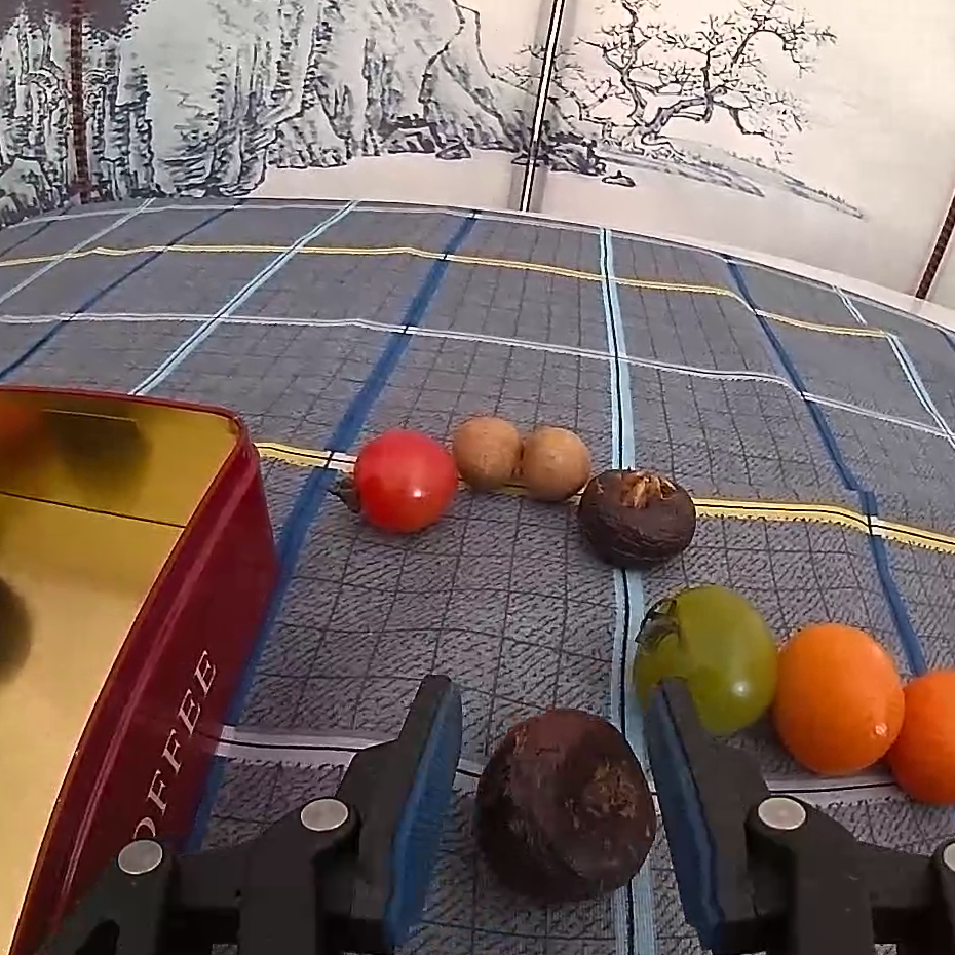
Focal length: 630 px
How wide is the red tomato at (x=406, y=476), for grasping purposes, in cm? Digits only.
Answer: 3.1
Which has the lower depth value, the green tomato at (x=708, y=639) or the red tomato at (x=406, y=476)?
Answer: green tomato
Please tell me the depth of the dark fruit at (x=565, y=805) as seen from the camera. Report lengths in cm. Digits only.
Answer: 10.3
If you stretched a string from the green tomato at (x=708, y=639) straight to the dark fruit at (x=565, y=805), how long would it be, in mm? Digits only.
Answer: 58
